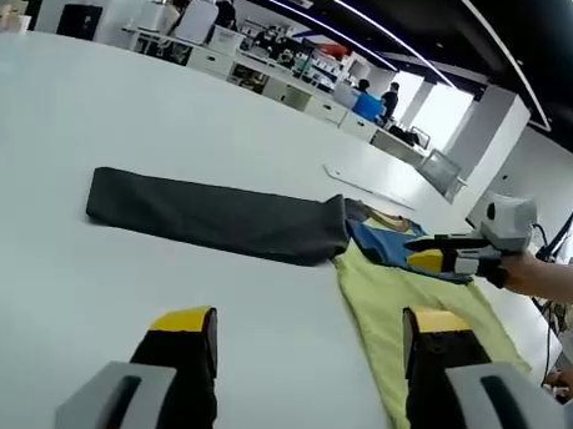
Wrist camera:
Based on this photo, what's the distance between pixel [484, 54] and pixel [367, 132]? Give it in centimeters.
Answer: Approximately 281.8 cm.
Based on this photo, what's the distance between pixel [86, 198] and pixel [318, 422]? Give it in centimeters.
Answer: Approximately 28.1 cm.
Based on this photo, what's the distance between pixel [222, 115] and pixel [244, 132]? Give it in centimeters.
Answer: Approximately 8.8 cm.
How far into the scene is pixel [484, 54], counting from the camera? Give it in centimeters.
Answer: Close to 265.9 cm.
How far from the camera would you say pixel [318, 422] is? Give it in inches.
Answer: Looks like 5.7 in.
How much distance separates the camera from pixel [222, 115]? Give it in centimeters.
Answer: Looks like 57.2 cm.
